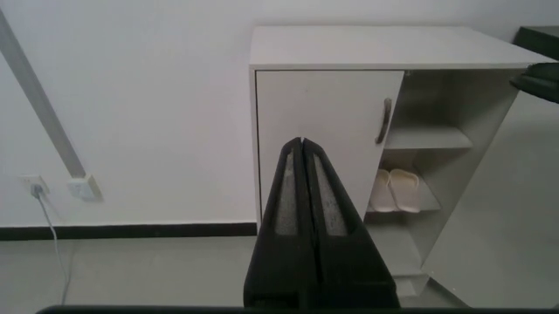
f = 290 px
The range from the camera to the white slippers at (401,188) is 788 mm.
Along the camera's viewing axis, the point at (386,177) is 805 mm out.
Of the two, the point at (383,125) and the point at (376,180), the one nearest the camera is the point at (383,125).
